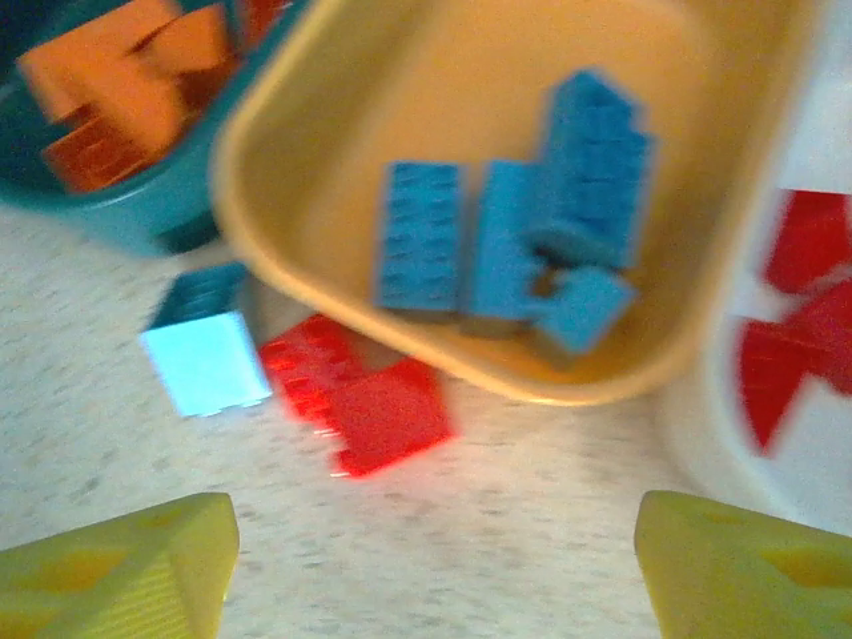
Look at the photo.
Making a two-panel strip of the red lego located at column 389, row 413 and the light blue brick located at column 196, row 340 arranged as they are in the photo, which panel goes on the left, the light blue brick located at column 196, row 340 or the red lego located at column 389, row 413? the light blue brick
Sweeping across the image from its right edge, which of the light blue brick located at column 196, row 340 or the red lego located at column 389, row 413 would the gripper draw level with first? the red lego
